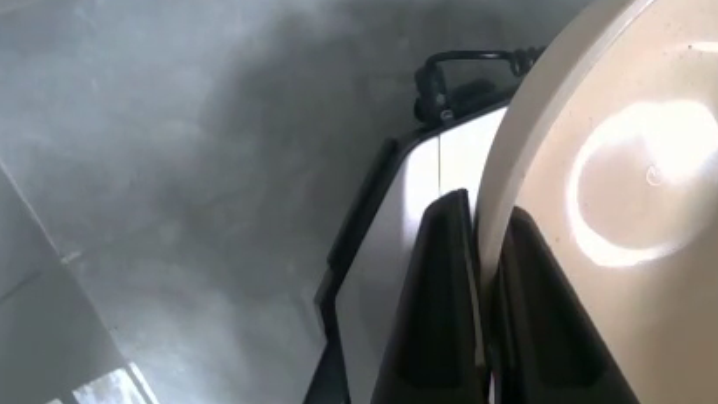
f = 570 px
**how far apart point (395, 243) and the larger bowl at (717, 236)
No need to be exact.**
About 0.31m

**distance from camera to the larger bowl at (717, 236)? No need to be exact.**
About 0.17m

**Find which of point (638, 236) and point (194, 105) lies farther from the camera.**
Point (194, 105)

**Which is farther out, point (37, 27) or point (212, 382)?**
Point (212, 382)

